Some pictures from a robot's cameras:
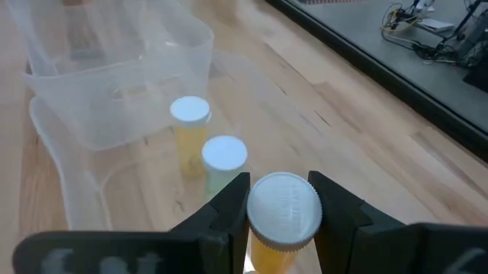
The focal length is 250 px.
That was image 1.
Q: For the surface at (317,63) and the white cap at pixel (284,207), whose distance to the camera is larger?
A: The surface at (317,63)
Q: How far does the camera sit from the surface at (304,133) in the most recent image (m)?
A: ~0.268 m
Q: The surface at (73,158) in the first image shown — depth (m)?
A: ~0.212 m
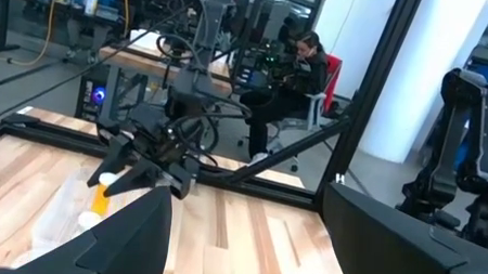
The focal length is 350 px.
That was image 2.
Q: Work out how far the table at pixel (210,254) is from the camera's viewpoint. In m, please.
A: ~0.582 m
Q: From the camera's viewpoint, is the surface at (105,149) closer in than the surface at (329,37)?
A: Yes
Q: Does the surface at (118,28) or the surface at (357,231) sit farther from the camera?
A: The surface at (118,28)
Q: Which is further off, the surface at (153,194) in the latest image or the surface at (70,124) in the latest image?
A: The surface at (70,124) in the latest image
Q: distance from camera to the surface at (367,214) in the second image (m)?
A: ~0.083 m
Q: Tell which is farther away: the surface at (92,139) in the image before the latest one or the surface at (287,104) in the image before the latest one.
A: The surface at (287,104) in the image before the latest one
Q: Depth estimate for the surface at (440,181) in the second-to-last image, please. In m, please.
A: ~0.246 m
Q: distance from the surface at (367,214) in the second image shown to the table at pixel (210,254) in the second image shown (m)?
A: ~0.536 m
